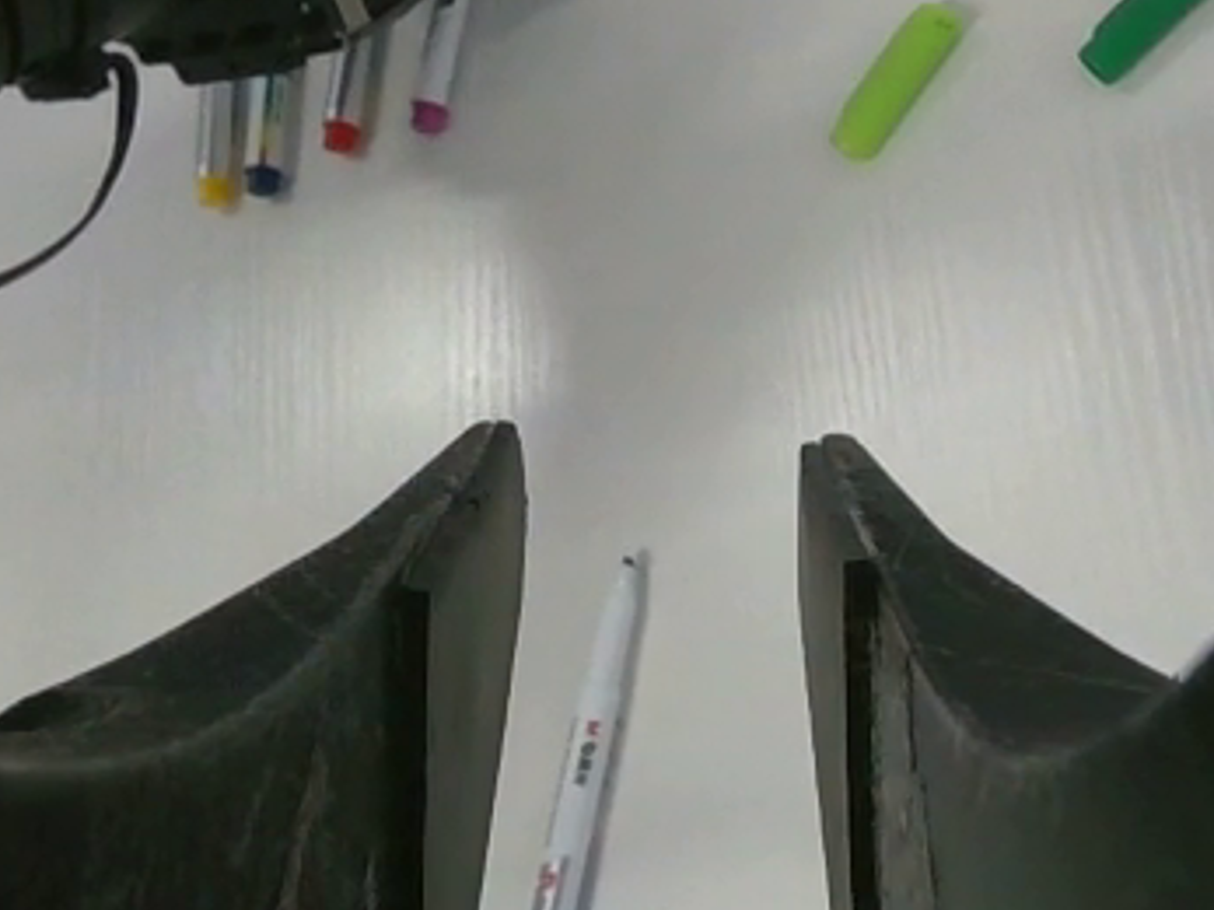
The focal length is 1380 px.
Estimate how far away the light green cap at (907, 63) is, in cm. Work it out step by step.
True span ≈ 4.3 cm
Edge pixels: (844, 151), (951, 4)
Span in pixels = √((951 − 844)² + (151 − 4)²) = 182 px
Distance from the camera = focal length × true span ÷ span in pixels = 1380 × 4.3 ÷ 182 = 32.6 cm
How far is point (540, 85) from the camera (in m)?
0.390
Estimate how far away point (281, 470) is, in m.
0.395
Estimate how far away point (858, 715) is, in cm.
10.9
